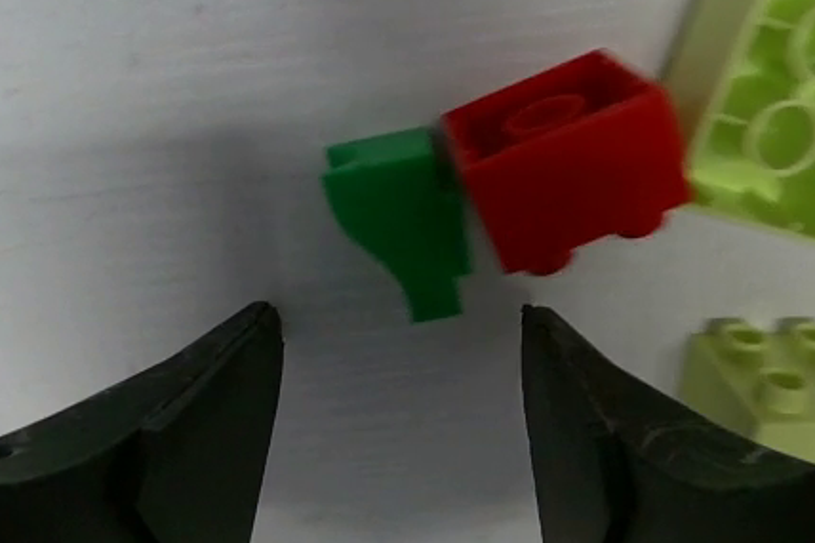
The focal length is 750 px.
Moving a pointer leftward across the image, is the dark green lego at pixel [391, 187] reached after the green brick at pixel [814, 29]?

yes

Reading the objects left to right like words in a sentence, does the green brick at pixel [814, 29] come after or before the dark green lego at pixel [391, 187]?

after

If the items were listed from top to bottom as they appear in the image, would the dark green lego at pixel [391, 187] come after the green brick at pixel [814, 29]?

yes

